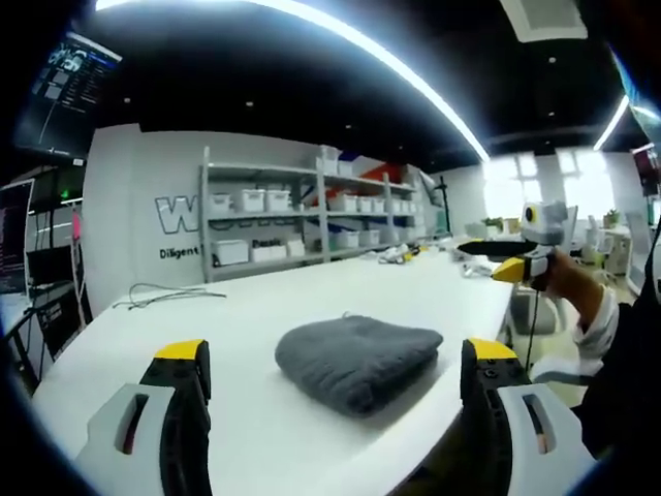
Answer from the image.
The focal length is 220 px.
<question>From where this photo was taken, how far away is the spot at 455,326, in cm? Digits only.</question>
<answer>38.3</answer>
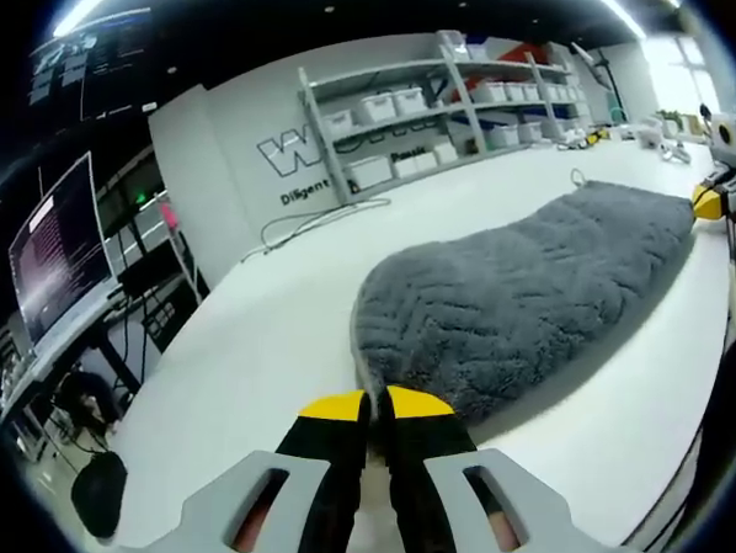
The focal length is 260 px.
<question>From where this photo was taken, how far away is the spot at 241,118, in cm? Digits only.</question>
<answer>217.1</answer>
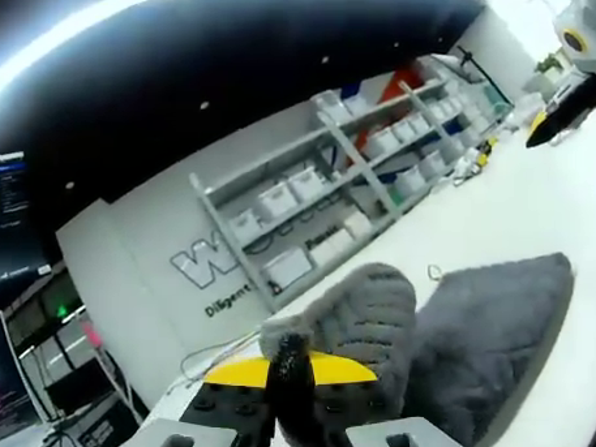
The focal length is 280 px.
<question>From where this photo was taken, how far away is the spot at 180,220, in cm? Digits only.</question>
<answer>280.2</answer>
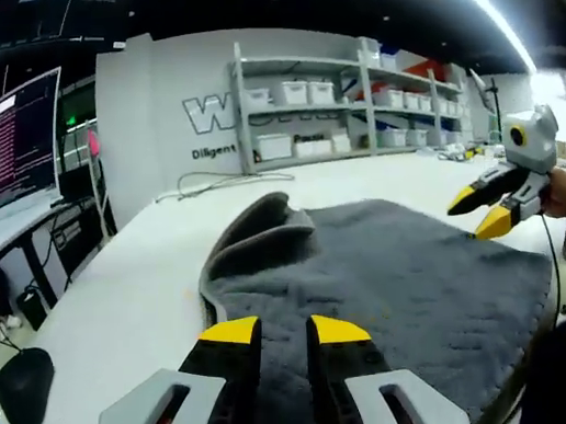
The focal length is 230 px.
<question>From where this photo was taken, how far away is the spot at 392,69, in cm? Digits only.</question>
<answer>248.5</answer>
